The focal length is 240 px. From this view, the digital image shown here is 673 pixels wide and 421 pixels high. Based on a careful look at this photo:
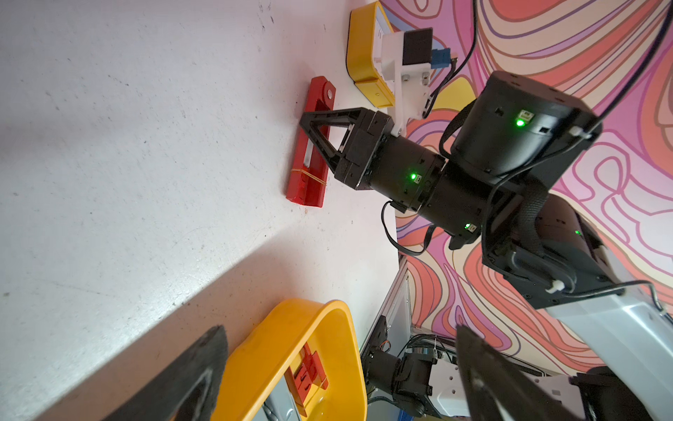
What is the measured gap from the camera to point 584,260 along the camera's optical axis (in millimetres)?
169

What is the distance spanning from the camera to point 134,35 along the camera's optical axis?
0.14 metres

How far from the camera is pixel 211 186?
0.634 ft

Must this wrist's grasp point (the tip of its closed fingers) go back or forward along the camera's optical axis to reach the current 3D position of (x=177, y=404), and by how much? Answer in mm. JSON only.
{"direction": "back", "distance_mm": 26}

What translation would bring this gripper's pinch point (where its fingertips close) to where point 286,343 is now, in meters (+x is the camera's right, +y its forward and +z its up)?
(-0.042, 0.103, -0.057)

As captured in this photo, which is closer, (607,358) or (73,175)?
(73,175)

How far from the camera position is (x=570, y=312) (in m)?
0.19

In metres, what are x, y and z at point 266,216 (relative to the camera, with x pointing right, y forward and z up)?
(-0.073, 0.244, -0.009)

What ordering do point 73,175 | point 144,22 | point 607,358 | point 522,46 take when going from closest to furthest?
point 73,175
point 144,22
point 607,358
point 522,46

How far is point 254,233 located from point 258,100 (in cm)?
12.1

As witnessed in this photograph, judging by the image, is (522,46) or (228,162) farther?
(522,46)

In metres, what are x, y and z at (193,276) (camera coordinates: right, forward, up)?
(-0.114, 0.186, -0.052)

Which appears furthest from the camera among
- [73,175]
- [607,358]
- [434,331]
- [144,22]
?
[434,331]

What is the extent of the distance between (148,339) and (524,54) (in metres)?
0.62

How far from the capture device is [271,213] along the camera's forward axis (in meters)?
0.25

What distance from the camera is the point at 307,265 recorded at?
309mm

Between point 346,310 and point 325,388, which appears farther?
point 325,388

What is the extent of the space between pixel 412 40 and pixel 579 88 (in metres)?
0.38

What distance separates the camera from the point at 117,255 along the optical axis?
14.6cm

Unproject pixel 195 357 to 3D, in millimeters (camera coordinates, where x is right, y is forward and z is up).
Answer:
(-46, 76, -46)

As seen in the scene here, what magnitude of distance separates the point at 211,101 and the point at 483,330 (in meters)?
0.83

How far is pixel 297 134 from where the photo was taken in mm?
275

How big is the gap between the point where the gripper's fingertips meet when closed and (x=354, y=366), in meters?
0.25

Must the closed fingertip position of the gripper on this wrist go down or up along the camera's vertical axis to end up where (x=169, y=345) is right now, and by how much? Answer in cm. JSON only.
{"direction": "down", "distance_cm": 4.6}

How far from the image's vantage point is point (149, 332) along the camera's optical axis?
164 mm

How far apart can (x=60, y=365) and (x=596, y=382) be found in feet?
1.63
